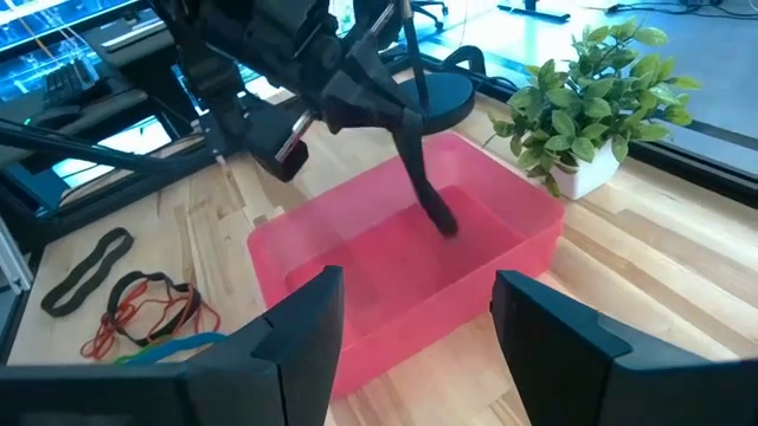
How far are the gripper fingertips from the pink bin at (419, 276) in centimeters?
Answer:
27.9 cm
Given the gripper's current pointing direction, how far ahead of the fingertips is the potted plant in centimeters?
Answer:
22.6 cm
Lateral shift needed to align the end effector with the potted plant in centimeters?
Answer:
15.2 cm right
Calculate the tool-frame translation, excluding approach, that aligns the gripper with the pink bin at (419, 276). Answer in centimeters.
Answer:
2.4 cm right, 13.7 cm down
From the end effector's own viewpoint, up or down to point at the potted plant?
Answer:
Up
